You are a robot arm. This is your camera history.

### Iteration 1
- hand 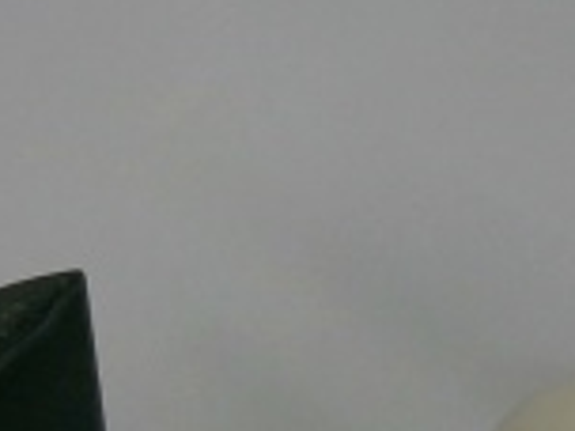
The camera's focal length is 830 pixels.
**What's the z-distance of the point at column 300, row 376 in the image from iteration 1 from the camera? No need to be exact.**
163 mm

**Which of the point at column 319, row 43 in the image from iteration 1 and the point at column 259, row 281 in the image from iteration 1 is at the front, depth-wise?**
The point at column 259, row 281 in the image from iteration 1


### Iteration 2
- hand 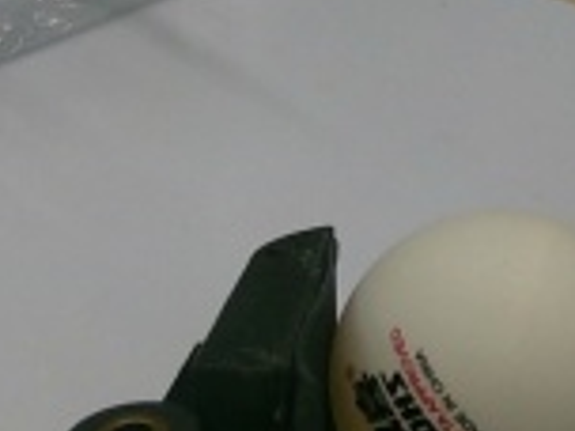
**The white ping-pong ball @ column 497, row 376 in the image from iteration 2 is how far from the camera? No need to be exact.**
77 mm


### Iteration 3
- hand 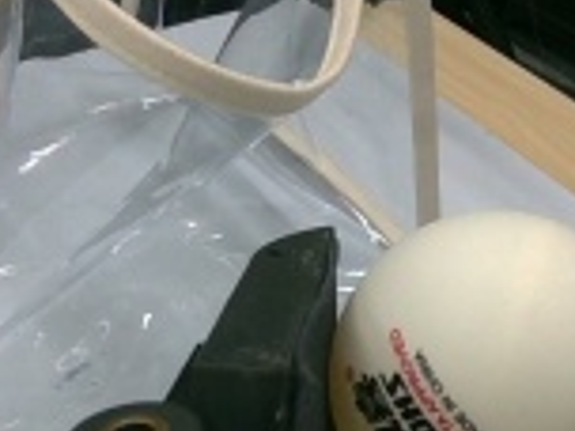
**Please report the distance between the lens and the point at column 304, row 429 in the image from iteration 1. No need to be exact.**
156 mm


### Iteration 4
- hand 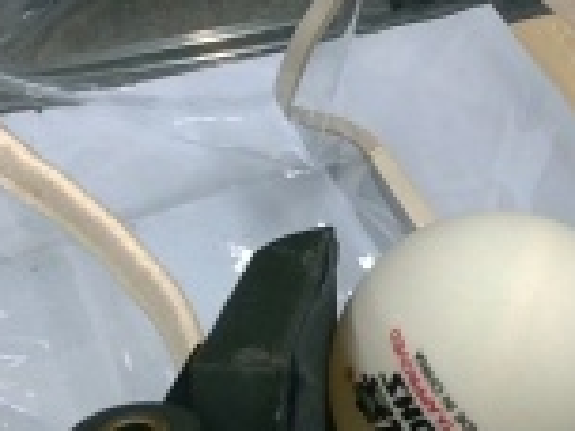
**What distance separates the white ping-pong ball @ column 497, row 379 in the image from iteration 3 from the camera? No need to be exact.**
79 mm

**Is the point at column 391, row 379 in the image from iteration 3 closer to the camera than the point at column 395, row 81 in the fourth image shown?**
Yes


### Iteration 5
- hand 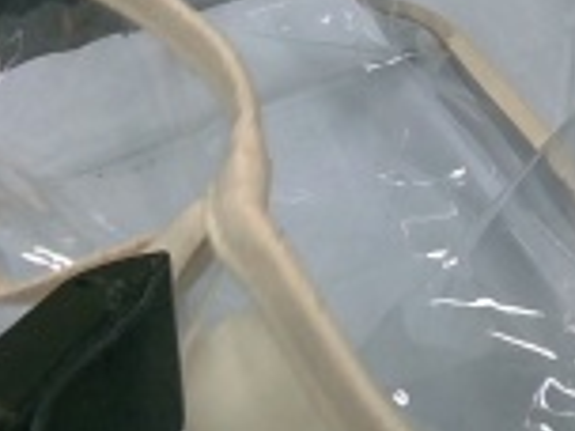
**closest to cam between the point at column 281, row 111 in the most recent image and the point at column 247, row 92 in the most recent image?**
The point at column 247, row 92 in the most recent image

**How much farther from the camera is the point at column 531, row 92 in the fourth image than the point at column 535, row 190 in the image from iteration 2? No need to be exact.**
122 mm

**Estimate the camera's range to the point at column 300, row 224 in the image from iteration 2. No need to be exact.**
289 mm

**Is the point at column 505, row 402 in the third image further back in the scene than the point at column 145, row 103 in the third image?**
No

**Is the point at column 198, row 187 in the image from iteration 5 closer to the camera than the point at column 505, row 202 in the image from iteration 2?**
No

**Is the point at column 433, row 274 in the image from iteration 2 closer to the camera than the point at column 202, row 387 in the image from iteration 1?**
Yes

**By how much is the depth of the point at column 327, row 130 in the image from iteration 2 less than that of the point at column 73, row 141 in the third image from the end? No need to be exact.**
142 mm

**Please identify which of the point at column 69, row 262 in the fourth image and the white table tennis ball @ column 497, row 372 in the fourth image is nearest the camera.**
The white table tennis ball @ column 497, row 372 in the fourth image

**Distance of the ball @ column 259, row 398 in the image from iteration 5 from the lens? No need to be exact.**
189 mm

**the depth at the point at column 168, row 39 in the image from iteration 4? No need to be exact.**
306 mm

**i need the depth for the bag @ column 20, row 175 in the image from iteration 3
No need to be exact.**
446 mm

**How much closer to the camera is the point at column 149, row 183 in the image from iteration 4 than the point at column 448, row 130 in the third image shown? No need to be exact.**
98 mm

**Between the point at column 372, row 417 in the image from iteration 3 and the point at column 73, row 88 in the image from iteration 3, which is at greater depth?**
The point at column 73, row 88 in the image from iteration 3

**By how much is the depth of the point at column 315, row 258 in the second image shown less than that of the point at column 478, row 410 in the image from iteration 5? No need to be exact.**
184 mm

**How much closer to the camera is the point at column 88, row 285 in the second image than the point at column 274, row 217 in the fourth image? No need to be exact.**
96 mm

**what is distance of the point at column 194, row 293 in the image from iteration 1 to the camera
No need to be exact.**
180 mm

